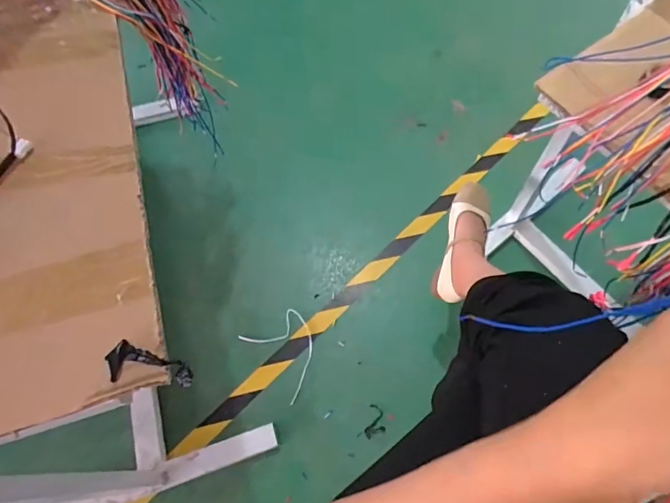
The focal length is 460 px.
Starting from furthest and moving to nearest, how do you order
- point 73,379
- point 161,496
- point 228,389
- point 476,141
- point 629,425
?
point 476,141
point 228,389
point 161,496
point 73,379
point 629,425

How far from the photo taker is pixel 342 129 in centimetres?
108.2

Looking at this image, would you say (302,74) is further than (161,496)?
Yes

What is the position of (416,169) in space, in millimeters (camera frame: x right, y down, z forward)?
(210, -210, 1163)

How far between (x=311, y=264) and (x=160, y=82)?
1.562ft

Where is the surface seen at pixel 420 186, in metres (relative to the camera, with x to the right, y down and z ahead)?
(0.221, -0.166, 1.161)

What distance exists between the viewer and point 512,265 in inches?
41.52

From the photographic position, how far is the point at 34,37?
57.1 centimetres

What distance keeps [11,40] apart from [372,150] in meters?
0.724

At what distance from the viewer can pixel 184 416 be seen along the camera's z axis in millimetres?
981

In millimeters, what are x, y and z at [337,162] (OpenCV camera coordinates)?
(8, -208, 1087)

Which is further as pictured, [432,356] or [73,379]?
[432,356]

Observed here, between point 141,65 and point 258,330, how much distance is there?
0.562 m

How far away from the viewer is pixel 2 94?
506 millimetres

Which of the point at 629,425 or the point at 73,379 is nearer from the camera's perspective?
the point at 629,425

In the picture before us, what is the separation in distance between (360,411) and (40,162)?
726 mm

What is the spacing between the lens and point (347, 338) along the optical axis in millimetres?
1025

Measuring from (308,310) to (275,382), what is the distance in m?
0.168

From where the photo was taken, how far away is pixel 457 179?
1.155 metres

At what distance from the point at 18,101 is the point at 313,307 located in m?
0.673

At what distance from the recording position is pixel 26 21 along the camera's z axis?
0.565m

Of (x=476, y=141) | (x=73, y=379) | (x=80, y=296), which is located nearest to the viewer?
(x=80, y=296)

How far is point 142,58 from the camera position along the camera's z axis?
0.768 meters
